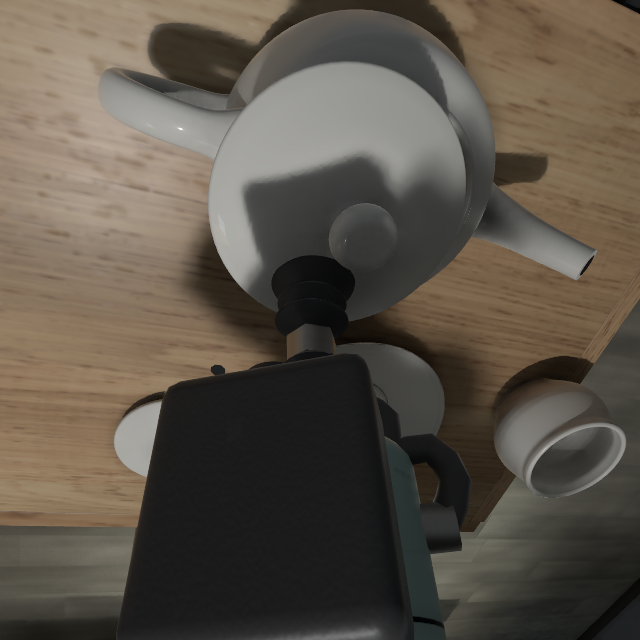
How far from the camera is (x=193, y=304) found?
288 millimetres

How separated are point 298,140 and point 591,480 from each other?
369 millimetres

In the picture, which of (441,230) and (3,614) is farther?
(3,614)

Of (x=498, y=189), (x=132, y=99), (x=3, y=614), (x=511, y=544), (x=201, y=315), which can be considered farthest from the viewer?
(x=511, y=544)

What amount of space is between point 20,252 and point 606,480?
2.353 meters

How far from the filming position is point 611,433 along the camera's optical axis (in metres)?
0.348

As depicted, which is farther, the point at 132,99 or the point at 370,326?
the point at 370,326

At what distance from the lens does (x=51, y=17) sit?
0.667ft

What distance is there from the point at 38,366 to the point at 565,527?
2450mm

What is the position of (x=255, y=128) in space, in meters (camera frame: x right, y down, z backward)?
(-0.016, -0.046, -0.112)

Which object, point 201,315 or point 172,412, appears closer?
point 172,412

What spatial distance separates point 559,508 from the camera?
2.047 meters

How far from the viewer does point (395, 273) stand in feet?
0.441

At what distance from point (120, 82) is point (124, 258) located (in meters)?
0.126

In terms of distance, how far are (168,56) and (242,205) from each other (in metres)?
0.147

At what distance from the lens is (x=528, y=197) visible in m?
0.294

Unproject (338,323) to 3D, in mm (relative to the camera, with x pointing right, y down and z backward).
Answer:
(5, 1, -124)

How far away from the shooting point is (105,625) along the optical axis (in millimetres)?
1854

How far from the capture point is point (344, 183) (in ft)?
0.378

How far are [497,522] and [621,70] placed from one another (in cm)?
210.8

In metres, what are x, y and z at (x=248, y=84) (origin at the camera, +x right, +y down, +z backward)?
(-0.026, -0.087, -0.171)

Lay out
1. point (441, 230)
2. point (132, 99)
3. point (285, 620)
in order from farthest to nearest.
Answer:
point (132, 99), point (441, 230), point (285, 620)

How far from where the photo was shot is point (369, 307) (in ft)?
0.473
